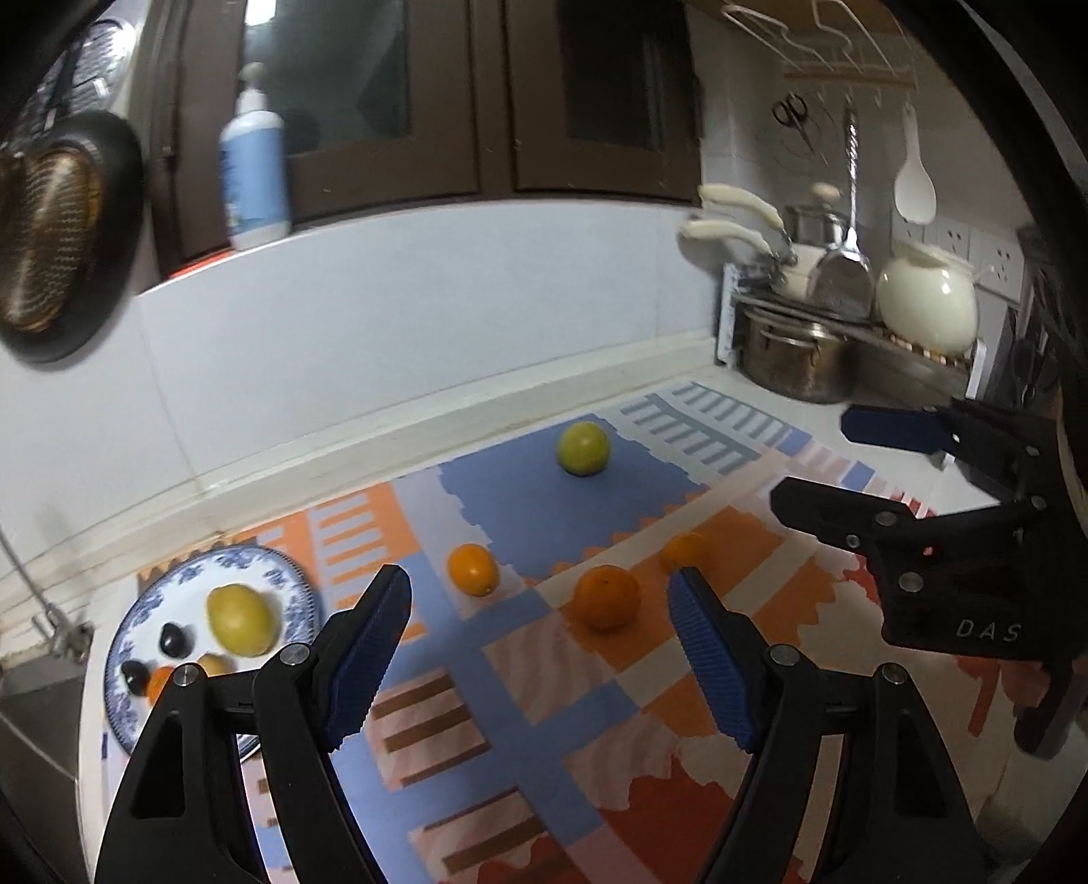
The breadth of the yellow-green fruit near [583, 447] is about 48 mm.
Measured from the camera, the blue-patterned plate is 265 mm away.
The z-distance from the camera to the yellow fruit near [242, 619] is 201 mm.
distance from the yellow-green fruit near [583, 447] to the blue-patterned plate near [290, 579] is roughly 266 mm
